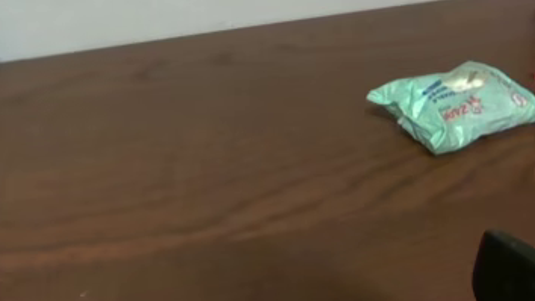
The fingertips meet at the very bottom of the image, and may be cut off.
- Looking at this frame, how far are the fingertips from the teal pack? Use metres. Round it.
- 0.35 m from the fingertips.
